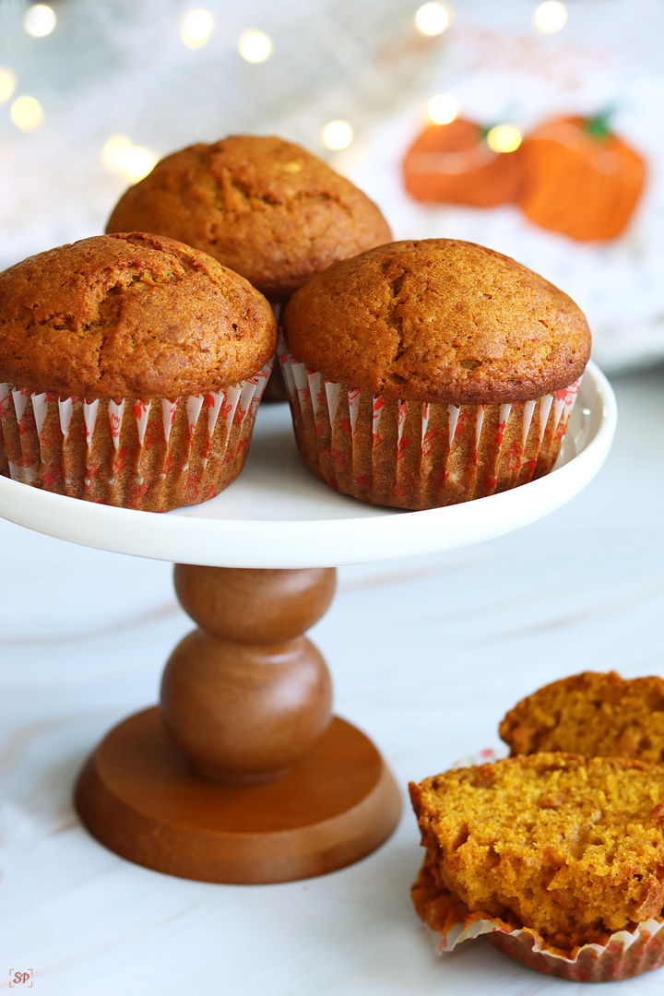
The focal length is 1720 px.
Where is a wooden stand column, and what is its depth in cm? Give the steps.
Location: (243, 746)
Edge pixels: (219, 881), (273, 573)
Apparent size = sqrt((273 - 219)^2 + (881 - 573)^2) = 313 px
Actual size ≈ 8.6 cm
Distance = focal length * actual size / apparent size = 1720 * 8.6 / 313 = 47.3 cm
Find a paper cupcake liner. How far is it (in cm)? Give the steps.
Location: (421, 440)
Edge pixels: (296, 432), (559, 449)
Apparent size = sqrt((559 - 296)^2 + (449 - 432)^2) = 264 px
Actual size ≈ 6.4 cm
Distance = focal length * actual size / apparent size = 1720 * 6.4 / 264 = 41.7 cm
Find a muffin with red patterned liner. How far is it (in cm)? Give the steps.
Location: (431, 373)
Edge pixels: (288, 383), (586, 361)
Apparent size = sqrt((586 - 288)^2 + (383 - 361)^2) = 299 px
Actual size ≈ 7.2 cm
Distance = focal length * actual size / apparent size = 1720 * 7.2 / 299 = 41.4 cm
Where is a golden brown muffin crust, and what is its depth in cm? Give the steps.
Location: (439, 326)
Edge pixels: (287, 311), (588, 337)
Apparent size = sqrt((588 - 287)^2 + (337 - 311)^2) = 302 px
Actual size ≈ 7.2 cm
Distance = focal length * actual size / apparent size = 1720 * 7.2 / 302 = 41.0 cm
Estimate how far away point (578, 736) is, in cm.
47.0
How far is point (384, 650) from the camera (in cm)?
58.2
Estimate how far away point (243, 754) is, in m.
0.473
